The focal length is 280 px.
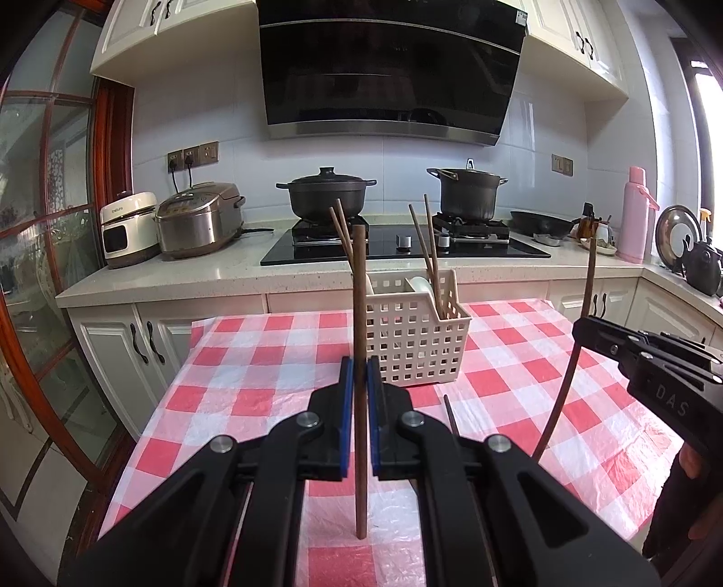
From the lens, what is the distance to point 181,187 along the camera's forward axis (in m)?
0.951

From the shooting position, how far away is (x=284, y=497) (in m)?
0.050

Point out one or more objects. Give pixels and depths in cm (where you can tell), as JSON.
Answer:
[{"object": "pink flask", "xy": [635, 212]}, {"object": "brown chopstick", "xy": [359, 316], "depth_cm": 12.5}, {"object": "checked tablecloth", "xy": [253, 389], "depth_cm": 37.3}, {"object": "counter", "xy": [181, 280], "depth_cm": 54.6}, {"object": "white lattice utensil basket", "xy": [416, 343], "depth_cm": 34.2}]

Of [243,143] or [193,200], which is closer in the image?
[193,200]

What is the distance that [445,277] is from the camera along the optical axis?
39.4 centimetres

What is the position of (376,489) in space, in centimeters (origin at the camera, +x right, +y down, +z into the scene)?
(1.6, 19.2, 23.0)

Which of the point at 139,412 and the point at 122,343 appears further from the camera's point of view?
the point at 139,412

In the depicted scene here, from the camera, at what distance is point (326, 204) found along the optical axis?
2.372ft

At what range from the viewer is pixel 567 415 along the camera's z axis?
281 millimetres

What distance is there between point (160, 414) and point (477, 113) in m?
1.257

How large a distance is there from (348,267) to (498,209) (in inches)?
37.25

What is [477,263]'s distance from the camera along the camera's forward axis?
60.5 cm

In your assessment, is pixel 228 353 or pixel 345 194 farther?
pixel 345 194

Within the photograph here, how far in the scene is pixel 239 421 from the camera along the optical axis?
12.30 inches

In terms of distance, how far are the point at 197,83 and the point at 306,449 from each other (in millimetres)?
1368

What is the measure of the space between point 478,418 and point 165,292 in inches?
26.10

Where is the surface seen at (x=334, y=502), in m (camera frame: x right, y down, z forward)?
(-0.025, 0.199, 0.217)

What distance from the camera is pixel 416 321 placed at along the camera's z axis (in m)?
0.328
